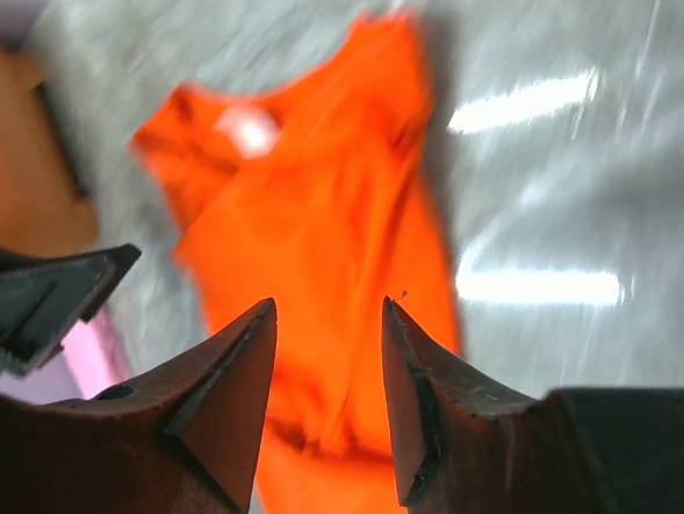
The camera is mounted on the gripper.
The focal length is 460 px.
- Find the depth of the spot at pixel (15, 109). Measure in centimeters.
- 45.2 cm
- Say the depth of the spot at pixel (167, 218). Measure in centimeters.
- 39.6 cm
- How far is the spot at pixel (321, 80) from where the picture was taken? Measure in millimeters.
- 220 mm
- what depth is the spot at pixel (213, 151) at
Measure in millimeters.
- 299 mm
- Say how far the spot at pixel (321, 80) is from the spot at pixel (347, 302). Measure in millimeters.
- 114 mm
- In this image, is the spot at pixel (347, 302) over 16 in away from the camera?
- nope
